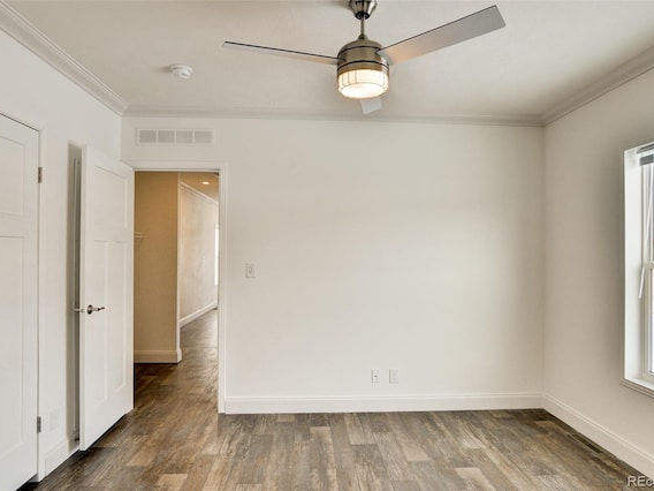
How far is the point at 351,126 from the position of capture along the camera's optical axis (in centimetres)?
326

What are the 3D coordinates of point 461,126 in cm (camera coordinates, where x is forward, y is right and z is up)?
(329, 117, 104)

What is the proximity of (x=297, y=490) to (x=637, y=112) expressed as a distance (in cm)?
306

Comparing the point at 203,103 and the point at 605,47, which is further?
the point at 203,103

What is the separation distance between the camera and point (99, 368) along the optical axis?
2.68m

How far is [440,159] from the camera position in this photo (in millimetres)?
3290

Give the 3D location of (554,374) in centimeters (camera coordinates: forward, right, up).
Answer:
(315, 191, -108)

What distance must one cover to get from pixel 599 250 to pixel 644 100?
0.99 metres

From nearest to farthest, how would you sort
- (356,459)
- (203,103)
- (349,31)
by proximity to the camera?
1. (349,31)
2. (356,459)
3. (203,103)

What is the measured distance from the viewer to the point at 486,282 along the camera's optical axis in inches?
129

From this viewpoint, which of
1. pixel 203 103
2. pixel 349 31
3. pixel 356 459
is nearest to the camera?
pixel 349 31

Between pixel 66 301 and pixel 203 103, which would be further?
pixel 203 103

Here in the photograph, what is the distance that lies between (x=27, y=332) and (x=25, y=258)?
414 millimetres

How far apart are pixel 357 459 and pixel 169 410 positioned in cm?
170

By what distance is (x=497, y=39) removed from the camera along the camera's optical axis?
2107 millimetres

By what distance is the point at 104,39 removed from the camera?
2.16 metres

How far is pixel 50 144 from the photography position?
2.33 m

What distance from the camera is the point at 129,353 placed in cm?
315

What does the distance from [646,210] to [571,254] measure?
66 centimetres

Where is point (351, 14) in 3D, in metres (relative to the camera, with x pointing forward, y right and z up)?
(1.88, 0.12, 1.14)

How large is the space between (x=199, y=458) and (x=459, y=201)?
278 cm

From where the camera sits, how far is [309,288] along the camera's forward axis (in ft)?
10.6

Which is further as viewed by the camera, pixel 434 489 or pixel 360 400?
pixel 360 400
